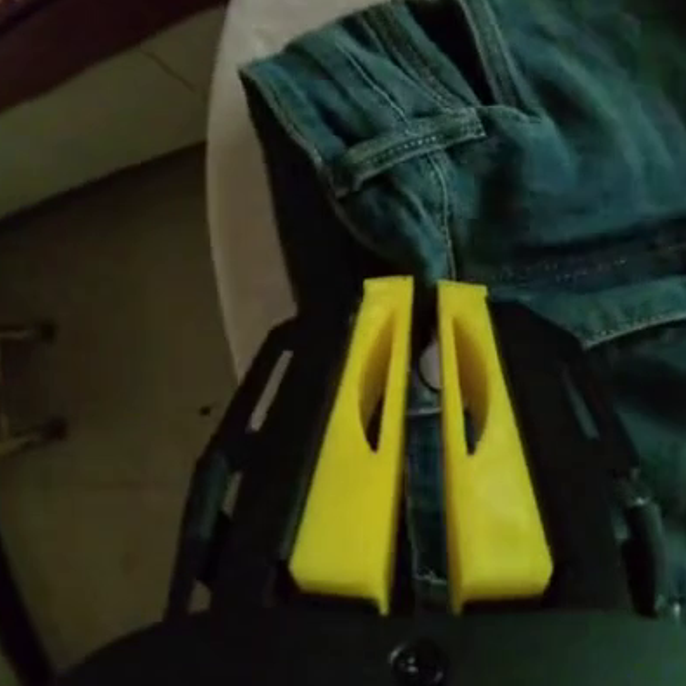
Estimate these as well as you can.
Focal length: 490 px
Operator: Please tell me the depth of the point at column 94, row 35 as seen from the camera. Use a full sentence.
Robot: The range from the camera to the point at column 94, row 35 is 596 millimeters.
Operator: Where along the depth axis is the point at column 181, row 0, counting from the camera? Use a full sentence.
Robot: The point at column 181, row 0 sits 570 millimeters from the camera.
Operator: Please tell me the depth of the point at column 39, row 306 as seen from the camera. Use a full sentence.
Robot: In this image, the depth of the point at column 39, row 306 is roughly 1528 millimeters.
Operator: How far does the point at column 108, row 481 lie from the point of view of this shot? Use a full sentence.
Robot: The estimated depth of the point at column 108, row 481 from the camera is 1504 millimeters.
